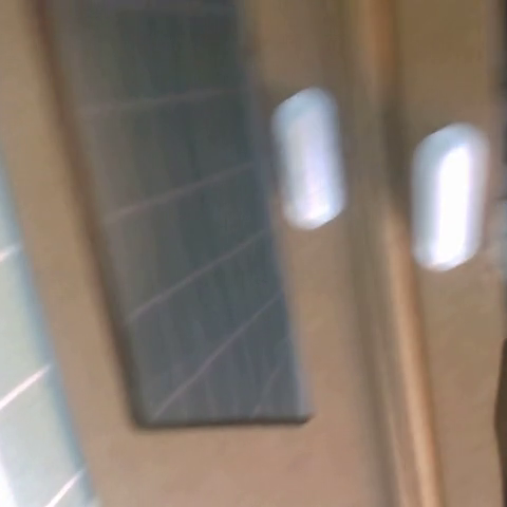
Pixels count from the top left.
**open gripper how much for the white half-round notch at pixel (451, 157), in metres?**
That'd be about 0.021 metres.

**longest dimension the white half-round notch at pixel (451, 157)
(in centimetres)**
About 4.4 centimetres, I think.

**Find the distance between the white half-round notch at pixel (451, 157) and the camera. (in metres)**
Roughly 0.181 metres from the viewpoint.

